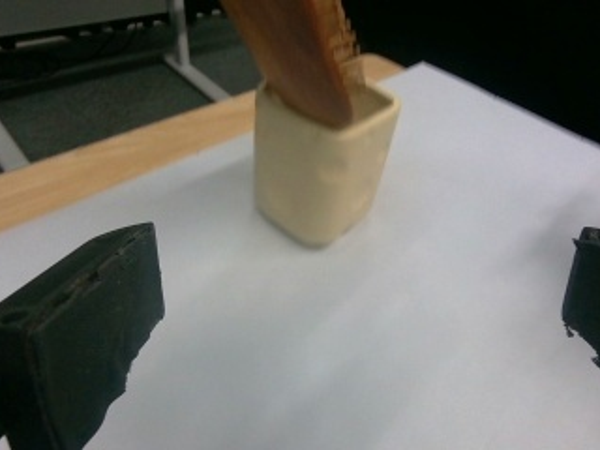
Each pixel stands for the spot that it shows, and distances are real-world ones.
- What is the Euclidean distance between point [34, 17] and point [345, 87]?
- 157.2 cm
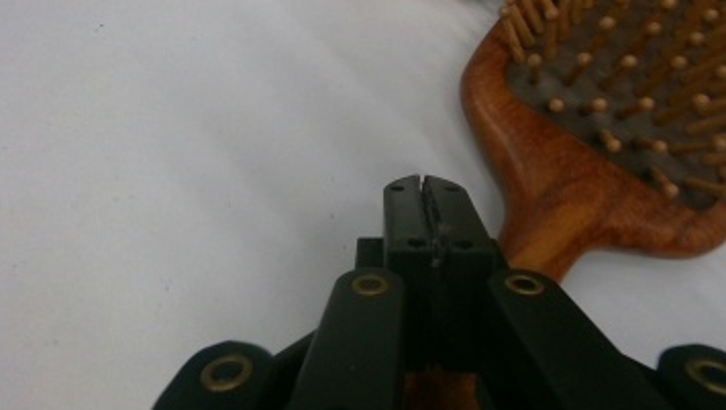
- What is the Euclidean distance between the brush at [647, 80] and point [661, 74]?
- 0.3 cm
